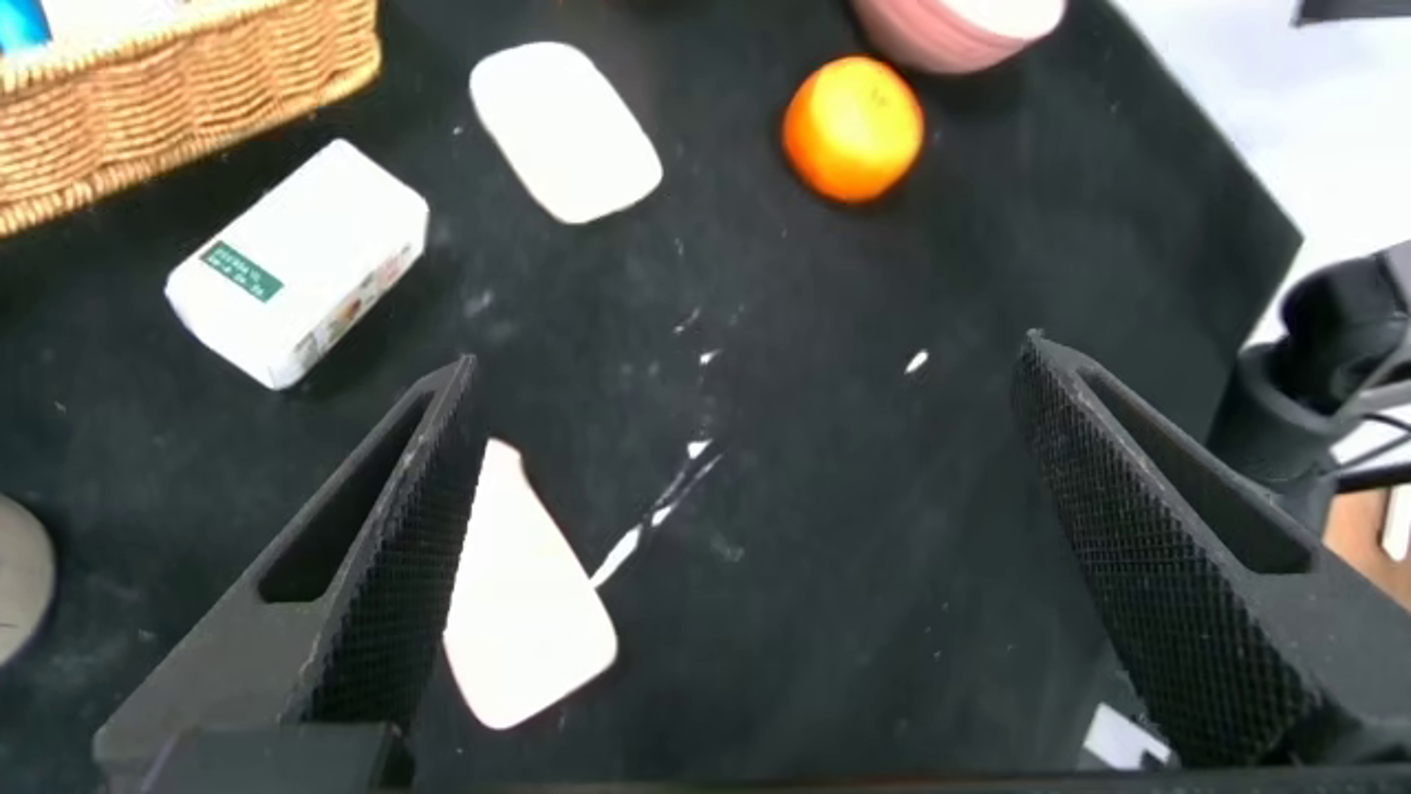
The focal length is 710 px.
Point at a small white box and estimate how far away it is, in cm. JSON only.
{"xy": [296, 267], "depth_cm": 23.6}
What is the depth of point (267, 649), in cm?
6.9
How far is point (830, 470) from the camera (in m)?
0.34
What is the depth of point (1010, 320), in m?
0.44
